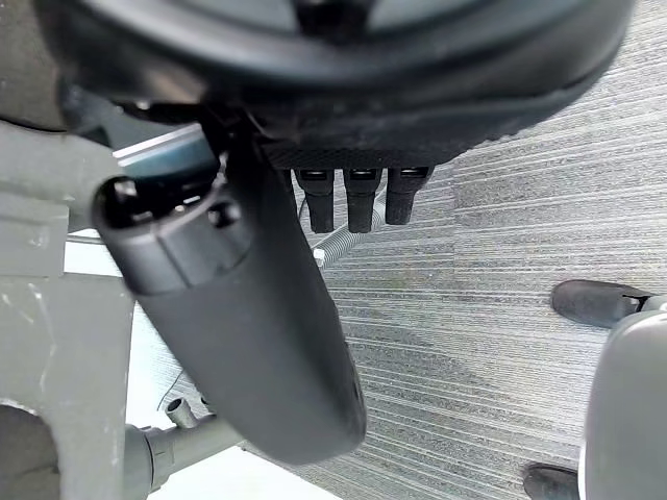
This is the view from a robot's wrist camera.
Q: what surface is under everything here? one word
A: carpet
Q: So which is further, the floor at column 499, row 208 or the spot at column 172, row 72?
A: the floor at column 499, row 208
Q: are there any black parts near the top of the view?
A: yes, there are
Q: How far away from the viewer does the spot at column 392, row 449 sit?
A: ~680 mm
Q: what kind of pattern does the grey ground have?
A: thin streaky lines
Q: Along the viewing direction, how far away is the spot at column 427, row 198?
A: ~669 mm
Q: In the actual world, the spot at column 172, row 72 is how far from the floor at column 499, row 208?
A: ~637 mm
